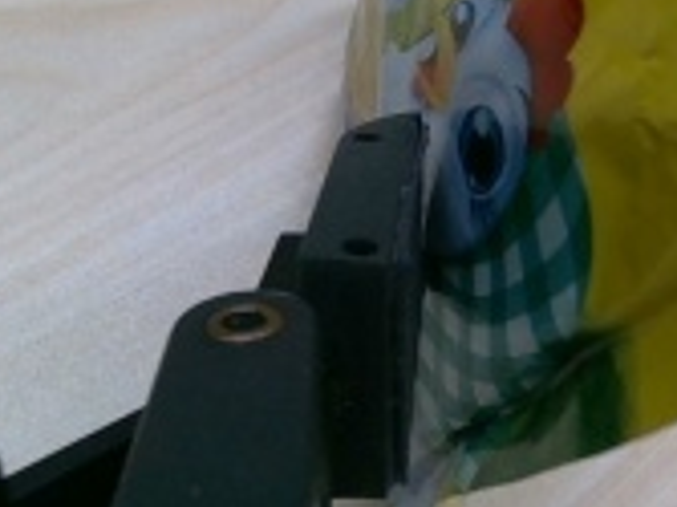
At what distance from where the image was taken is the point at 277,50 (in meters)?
0.204

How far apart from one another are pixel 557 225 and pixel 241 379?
29mm

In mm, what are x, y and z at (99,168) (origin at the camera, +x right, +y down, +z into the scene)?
(-46, -17, 181)

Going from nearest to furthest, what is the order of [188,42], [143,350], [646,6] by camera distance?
[646,6]
[143,350]
[188,42]

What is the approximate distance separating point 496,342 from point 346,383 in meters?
0.016

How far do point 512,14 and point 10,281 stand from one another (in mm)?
117

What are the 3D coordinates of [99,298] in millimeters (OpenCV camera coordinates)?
(-42, 8, 168)

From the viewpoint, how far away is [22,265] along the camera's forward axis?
0.552ft

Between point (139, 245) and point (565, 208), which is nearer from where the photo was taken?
point (565, 208)

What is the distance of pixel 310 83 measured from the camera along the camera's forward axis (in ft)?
0.659

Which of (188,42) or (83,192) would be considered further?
(188,42)

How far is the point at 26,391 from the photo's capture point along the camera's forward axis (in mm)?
157

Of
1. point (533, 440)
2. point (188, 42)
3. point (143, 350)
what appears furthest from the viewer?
point (188, 42)

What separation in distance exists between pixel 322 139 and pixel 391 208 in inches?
4.37

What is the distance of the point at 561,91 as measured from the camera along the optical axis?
72 millimetres

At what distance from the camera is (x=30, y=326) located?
0.535ft

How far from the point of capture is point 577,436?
0.079 meters

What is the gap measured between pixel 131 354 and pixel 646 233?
11.7 centimetres

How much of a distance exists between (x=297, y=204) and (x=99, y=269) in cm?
4.0

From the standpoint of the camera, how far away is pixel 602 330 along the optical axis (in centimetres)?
7.2

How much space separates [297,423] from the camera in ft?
0.209

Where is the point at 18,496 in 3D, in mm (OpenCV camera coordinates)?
(-22, 17, 68)

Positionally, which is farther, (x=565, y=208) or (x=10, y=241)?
(x=10, y=241)
